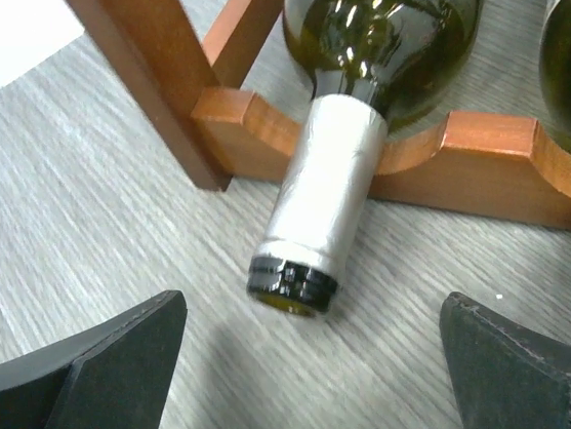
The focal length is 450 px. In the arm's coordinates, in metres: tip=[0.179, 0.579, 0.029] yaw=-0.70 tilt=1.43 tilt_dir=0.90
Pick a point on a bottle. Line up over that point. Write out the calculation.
Bottle: pixel (378, 48)
Going straight down, the gripper lands at: (308, 302)
Offset right in the picture ≈ 0.031 m
Offset up in the picture ≈ 0.063 m
Picture right, in the arm's axes = (cos(yaw), sin(yaw)) = (cos(-0.70), sin(-0.70)) = (0.765, -0.644)
Picture up, in the arm's axes = (-sin(yaw), cos(yaw)) = (0.644, 0.765)
Move = offset right × picture right + offset up × picture up = 0.031 × (0.765, -0.644) + 0.063 × (0.644, 0.765) = (0.064, 0.028) m
Goal = tip + move = (0.179, 0.579) + (0.064, 0.028) = (0.243, 0.607) m
Distance to move = √(0.064² + 0.028²) = 0.070 m
Lined up before moving (within 0.02 m)? 0.070 ≥ 0.02, so no
